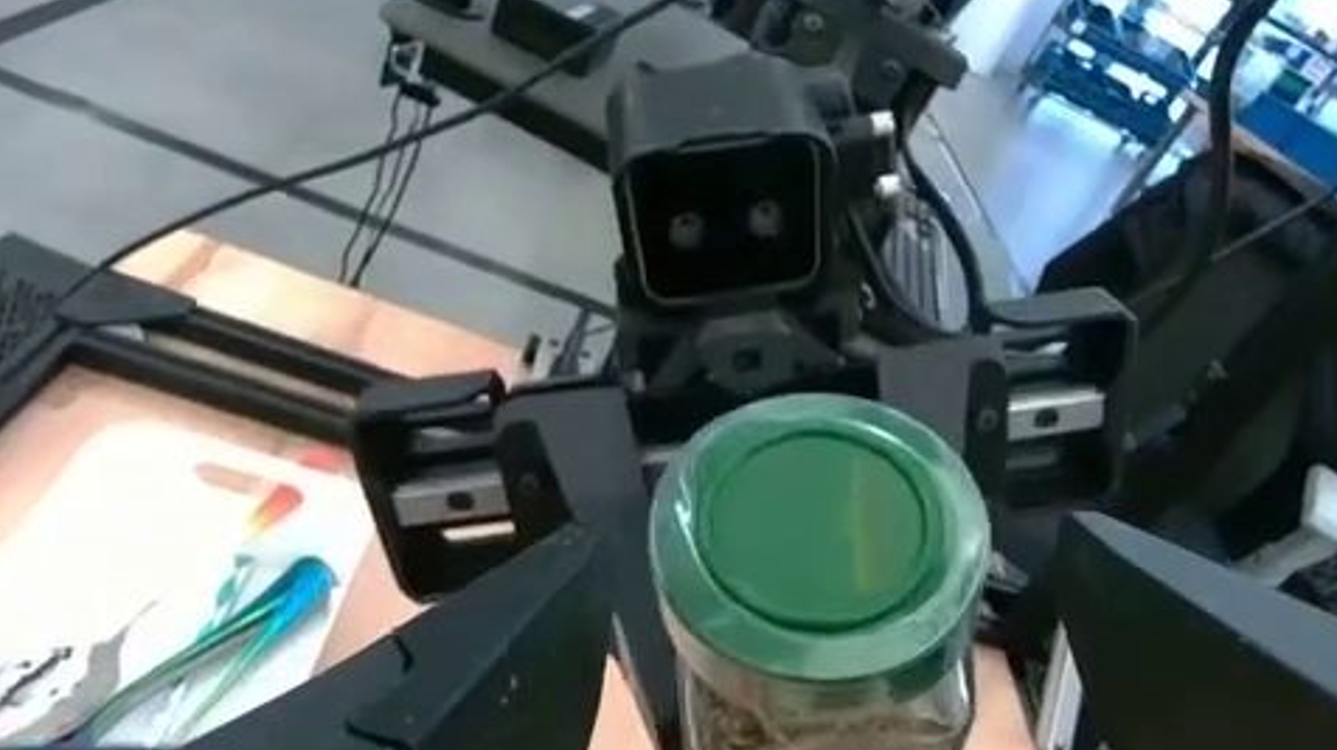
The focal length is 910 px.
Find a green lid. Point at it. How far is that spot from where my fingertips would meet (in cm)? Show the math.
Where the fingertips would meet: at (828, 545), depth ~ 11.0 cm
Green lid: at (821, 512), depth ~ 12.2 cm
Forward = object depth - fingertip depth = 12.2 - 11.0 = 1.2 cm
Right of the fingertips ~ 0.0 cm
Down from the fingertips ~ -0.2 cm
Total distance = sqrt(forward**2 + right**2 + down**2) = sqrt(1.2**2 + 0.0**2 + (-0.2)**2) = 1.2 cm
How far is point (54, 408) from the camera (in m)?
0.538
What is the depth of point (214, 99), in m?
2.556
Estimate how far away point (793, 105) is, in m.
0.204
